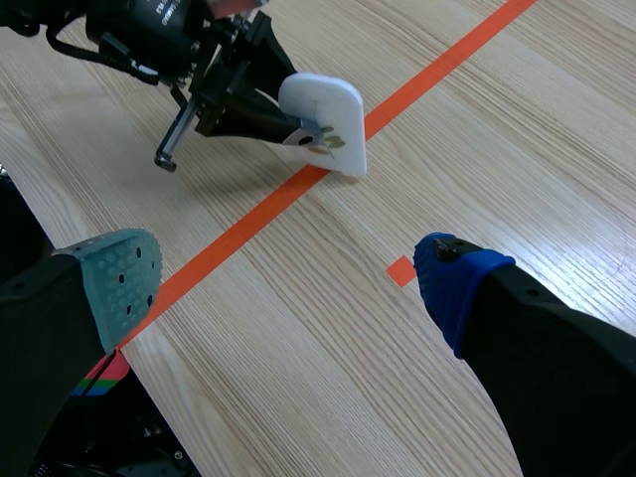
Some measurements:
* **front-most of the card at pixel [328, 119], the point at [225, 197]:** The card at pixel [328, 119].
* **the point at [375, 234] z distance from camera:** 32.3 cm.
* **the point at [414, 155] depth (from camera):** 34.4 cm.
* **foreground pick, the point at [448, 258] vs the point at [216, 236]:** The point at [448, 258].
